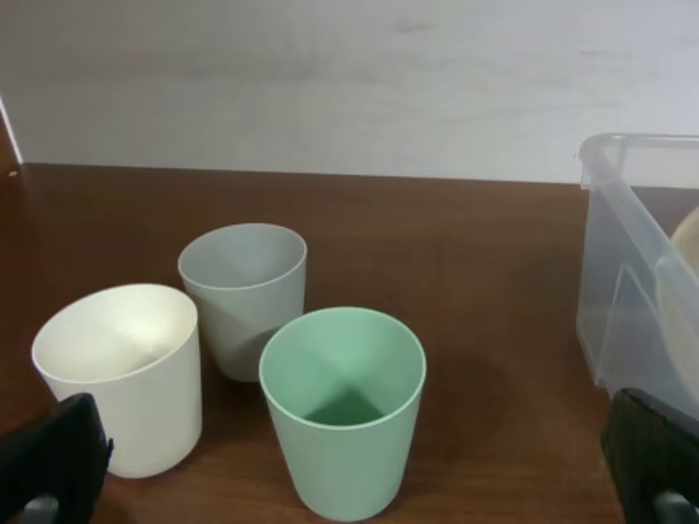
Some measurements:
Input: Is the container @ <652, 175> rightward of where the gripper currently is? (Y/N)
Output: Y
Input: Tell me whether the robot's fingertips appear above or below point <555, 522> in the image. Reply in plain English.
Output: The robot's fingertips appear above point <555, 522> in the image.
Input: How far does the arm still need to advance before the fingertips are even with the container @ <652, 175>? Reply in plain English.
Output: The gripper's remaining advance to be level with the container @ <652, 175> is 258 millimetres.
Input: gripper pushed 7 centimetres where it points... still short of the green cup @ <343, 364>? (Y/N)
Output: Y
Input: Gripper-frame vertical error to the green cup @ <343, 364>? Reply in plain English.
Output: The up/down move of the end effector in its own frame that lines it up with the green cup @ <343, 364> is 117 millimetres down.
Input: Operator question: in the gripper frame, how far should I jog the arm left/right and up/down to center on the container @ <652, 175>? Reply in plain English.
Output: The alignment correction needed for the container @ <652, 175> in the end effector's frame is 194 millimetres right and 45 millimetres down.
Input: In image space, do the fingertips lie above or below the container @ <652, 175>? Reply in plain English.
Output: In the photo, the fingertips are below the container @ <652, 175>.
